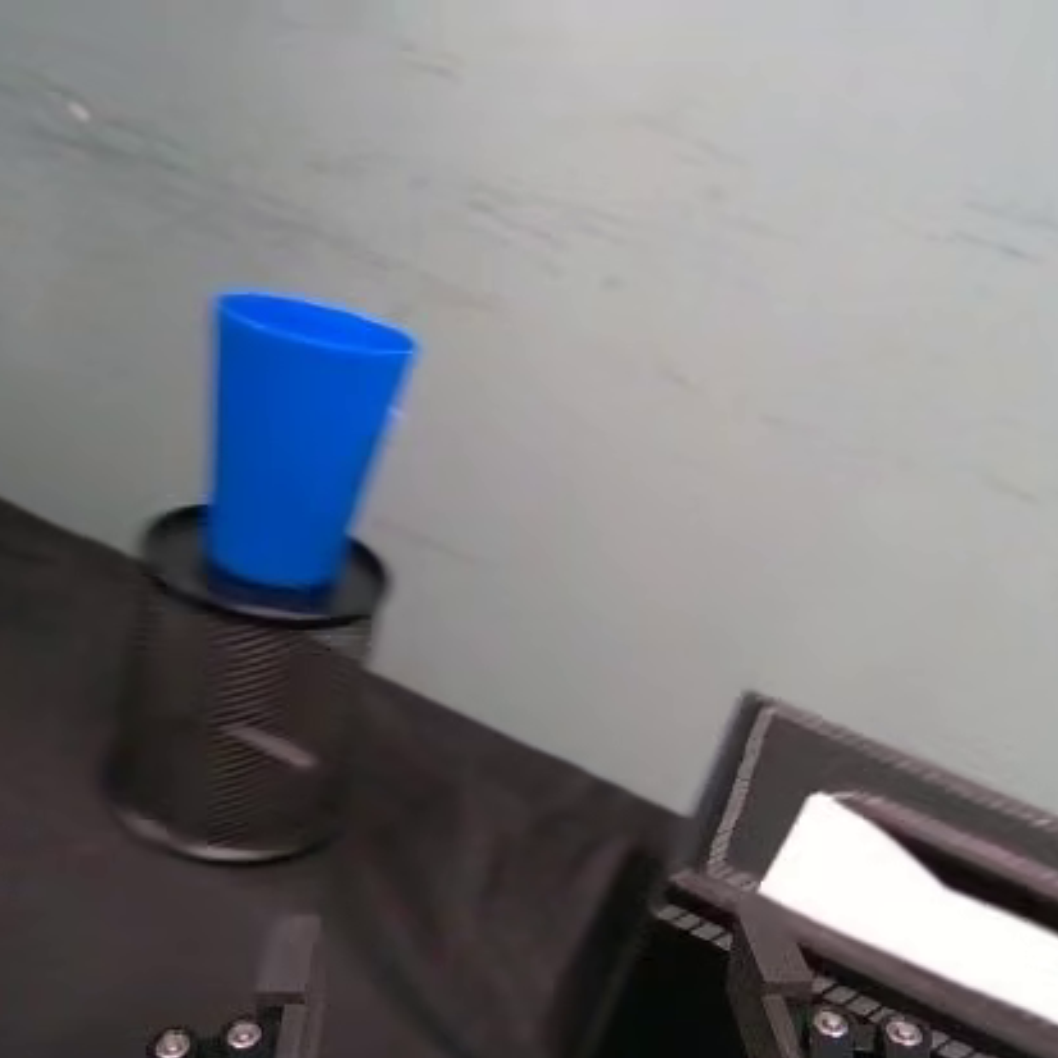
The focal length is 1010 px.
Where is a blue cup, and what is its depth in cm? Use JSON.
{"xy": [295, 444], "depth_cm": 29.8}
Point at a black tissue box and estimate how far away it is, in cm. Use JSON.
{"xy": [967, 1028], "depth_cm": 21.9}
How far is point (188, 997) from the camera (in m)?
0.287
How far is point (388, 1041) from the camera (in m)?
0.291
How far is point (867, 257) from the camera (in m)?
0.620
